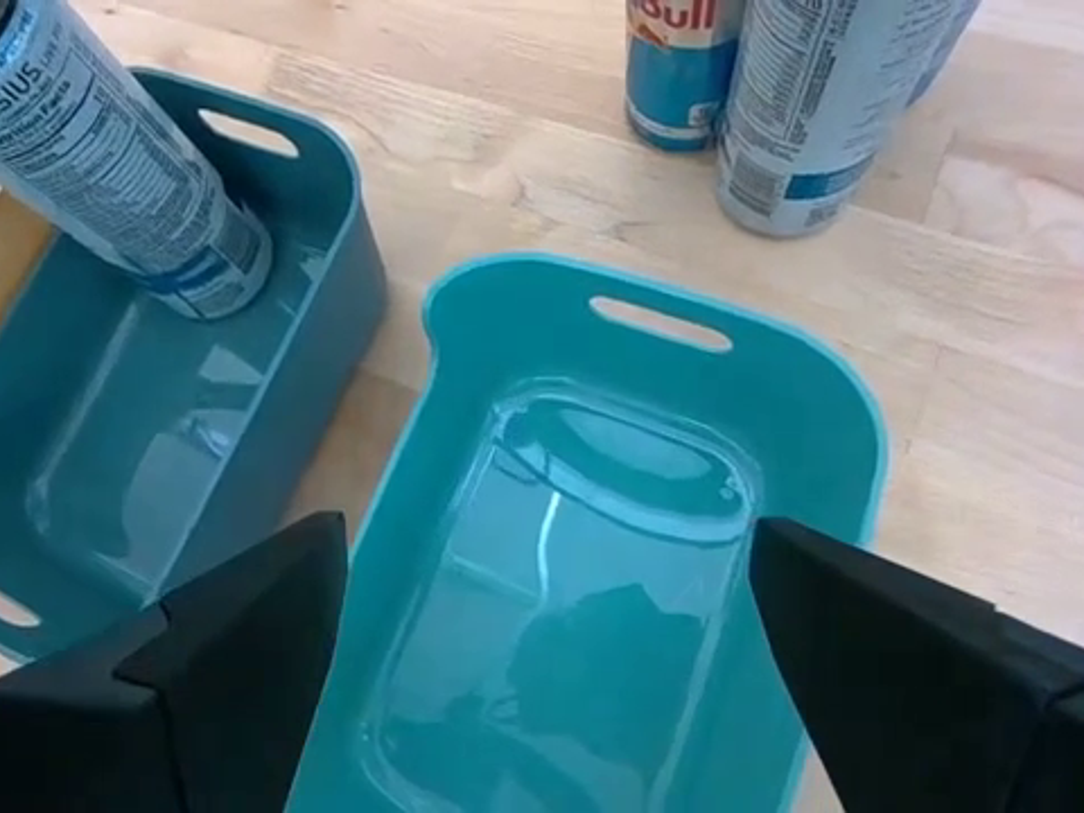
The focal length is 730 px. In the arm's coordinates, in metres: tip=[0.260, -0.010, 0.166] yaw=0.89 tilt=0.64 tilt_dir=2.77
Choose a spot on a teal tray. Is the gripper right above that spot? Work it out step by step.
Teal tray: at (558, 680)
Where the gripper would land: (616, 572)
Gap right in the picture ≈ -0.022 m
Gap up in the picture ≈ -0.040 m
Picture right, in the arm's axes = (cos(yaw), sin(yaw)) = (cos(0.89), sin(0.89)) = (0.629, 0.777)
Picture up, in the arm's axes = (-sin(yaw), cos(yaw)) = (-0.777, 0.629)
Move = gap right * picture right + gap up * picture up = -0.022 * (0.629, 0.777) + (-0.040) * (-0.777, 0.629) = (0.017, -0.042) m
Goal = tip + move = (0.260, -0.010) + (0.017, -0.042) = (0.277, -0.052) m
Distance to move = sqrt(0.017^2 + (-0.042)^2) = 0.045 m
Lined up (within 0.02 m)? 0.045 >= 0.02, so no
